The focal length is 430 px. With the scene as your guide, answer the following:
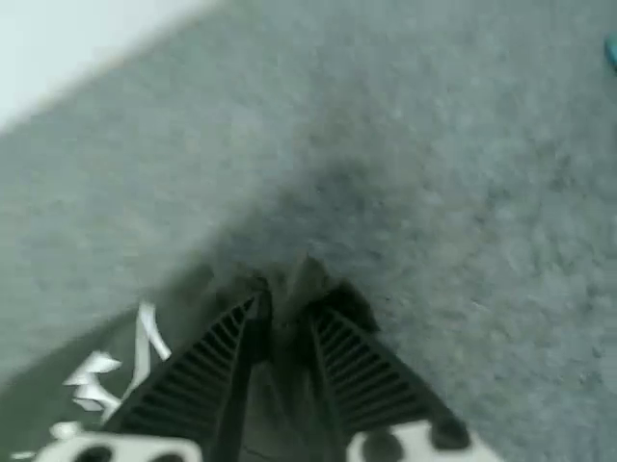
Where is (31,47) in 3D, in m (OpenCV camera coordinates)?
(-0.188, -0.126, 0.296)

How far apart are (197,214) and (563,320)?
0.731 feet

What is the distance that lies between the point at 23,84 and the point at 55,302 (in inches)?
6.38

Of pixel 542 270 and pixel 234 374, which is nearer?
pixel 234 374

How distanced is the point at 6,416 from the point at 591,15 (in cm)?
44.0

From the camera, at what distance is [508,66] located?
0.946ft

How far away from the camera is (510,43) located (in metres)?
0.294

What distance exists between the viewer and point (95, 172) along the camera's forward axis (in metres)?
0.297

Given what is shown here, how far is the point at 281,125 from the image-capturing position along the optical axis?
29.3 cm

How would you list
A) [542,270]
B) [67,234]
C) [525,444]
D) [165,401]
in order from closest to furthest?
[165,401]
[525,444]
[542,270]
[67,234]

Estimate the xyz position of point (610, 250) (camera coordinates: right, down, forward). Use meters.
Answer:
(0.171, 0.010, 0.246)

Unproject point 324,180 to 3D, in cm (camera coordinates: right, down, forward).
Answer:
(1.1, -3.3, 27.8)

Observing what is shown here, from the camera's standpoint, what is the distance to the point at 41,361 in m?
0.262

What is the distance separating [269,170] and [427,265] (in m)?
0.116

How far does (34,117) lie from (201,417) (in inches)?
12.48

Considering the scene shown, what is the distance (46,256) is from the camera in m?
0.282

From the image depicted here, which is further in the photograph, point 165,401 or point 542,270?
point 542,270

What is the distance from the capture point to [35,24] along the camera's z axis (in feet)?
0.941

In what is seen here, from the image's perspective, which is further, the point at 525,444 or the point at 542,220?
the point at 542,220

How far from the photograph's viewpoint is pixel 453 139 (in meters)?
0.277

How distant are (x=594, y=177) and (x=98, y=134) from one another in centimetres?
32.2

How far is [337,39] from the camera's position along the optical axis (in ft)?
1.017

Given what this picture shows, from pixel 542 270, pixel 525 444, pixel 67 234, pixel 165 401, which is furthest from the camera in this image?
pixel 67 234
